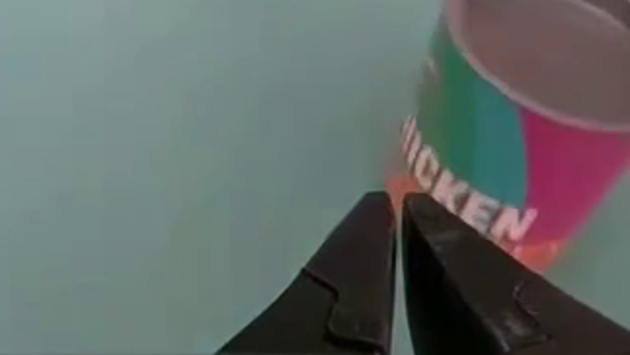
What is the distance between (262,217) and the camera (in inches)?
8.26

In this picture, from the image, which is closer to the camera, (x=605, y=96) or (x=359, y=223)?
(x=359, y=223)

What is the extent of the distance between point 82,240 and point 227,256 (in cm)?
4.3

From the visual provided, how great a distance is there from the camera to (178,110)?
23.1cm

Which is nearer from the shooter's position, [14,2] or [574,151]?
[574,151]

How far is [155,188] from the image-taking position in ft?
0.690

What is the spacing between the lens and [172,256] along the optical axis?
0.650 feet

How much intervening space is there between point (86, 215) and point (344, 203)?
0.268 ft

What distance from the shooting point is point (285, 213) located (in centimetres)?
21.1

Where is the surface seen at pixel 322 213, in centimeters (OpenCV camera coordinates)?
(0.3, 1.2, 21.3)

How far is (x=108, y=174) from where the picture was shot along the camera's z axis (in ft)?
0.693

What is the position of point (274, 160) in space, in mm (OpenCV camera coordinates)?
(-14, -6, 223)

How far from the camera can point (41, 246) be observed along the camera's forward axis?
19.5cm

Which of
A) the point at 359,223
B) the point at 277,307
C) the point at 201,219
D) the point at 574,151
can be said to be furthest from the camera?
the point at 201,219

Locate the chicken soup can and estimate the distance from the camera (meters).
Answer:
(549, 110), 0.137 meters

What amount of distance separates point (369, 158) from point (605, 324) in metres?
0.166

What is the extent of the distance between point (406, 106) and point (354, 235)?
16.6 centimetres

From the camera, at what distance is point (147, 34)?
0.825 ft
